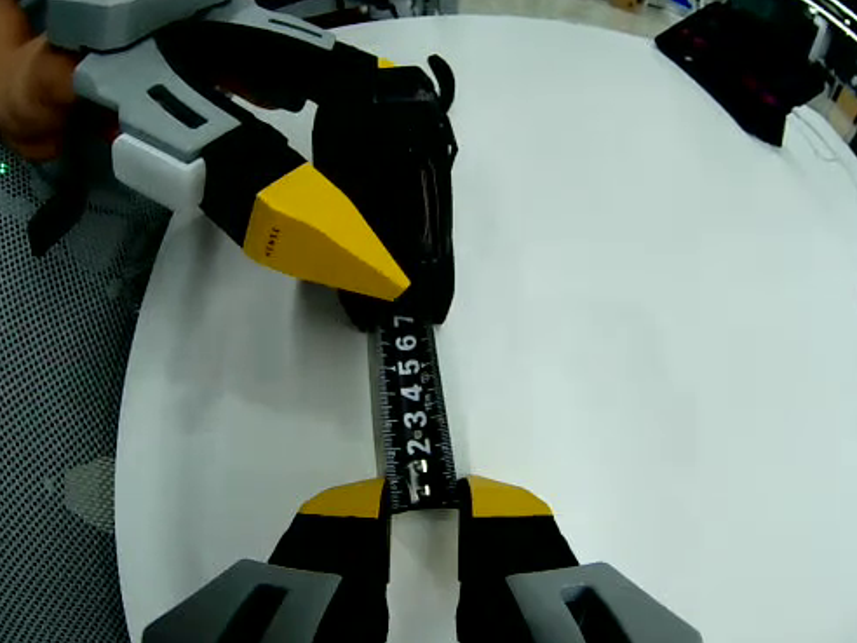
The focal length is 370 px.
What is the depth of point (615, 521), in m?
0.114
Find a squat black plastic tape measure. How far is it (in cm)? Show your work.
Location: (411, 422)
Edge pixels: (376, 418), (445, 407)
Size in pixels = sqrt((445 - 376)**2 + (418 - 407)**2) = 70 px
Physical size ~ 2.3 cm
Depth = focal length * physical size / size in pixels = 370 * 2.3 / 70 = 12.2 cm
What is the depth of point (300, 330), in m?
0.161
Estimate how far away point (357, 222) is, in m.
0.102
